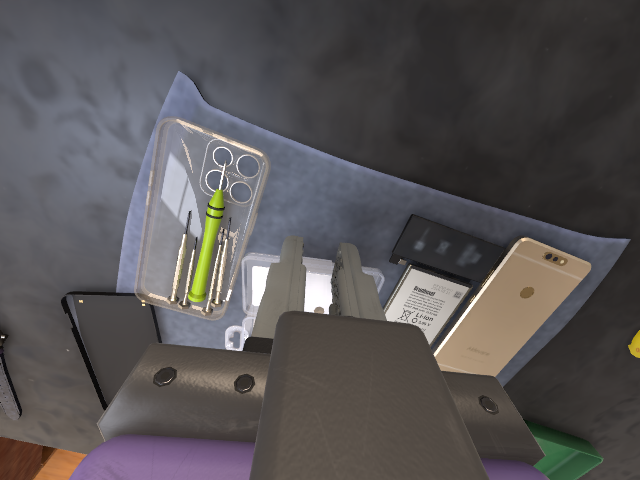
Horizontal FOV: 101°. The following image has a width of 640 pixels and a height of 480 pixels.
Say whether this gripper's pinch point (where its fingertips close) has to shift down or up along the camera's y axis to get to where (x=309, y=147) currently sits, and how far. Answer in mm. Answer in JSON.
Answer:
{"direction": "up", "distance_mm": 76}

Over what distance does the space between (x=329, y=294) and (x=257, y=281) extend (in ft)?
0.171

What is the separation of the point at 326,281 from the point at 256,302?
0.058 meters

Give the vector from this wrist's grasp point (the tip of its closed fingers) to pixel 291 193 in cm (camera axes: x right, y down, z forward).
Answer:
(-2.0, -4.6, 4.1)

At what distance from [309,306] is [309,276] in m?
0.033

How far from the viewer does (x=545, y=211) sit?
8.38 inches

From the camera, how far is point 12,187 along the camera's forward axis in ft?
0.636

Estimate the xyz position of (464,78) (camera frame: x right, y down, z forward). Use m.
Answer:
(0.095, -0.106, 0.174)

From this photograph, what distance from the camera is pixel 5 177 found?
7.51 inches

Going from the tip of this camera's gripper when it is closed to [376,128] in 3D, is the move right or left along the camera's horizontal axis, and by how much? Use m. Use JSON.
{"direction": "right", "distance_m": 0.041}

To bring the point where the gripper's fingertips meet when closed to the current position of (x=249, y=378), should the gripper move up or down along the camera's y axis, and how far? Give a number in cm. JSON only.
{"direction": "down", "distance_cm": 2.1}

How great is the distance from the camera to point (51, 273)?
0.223 m

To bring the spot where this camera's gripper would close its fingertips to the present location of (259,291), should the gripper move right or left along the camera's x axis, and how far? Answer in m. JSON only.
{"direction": "left", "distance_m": 0.042}

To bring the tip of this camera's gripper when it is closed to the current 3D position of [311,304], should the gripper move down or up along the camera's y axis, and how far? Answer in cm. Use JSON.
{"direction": "down", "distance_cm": 3.7}

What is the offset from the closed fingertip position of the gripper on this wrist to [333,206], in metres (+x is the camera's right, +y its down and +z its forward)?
(0.012, -0.037, 0.046)

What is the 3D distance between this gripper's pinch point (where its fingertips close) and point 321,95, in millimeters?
109

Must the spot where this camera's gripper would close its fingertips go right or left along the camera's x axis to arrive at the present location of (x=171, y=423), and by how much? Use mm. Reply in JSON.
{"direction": "left", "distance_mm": 28}

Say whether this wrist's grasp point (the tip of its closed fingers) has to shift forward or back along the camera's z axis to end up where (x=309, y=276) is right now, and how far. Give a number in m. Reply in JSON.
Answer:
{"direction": "forward", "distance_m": 0.023}

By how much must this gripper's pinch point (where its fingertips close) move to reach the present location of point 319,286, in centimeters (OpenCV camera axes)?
(0.1, 2.1, 2.9)

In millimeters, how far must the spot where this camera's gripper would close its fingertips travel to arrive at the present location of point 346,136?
91
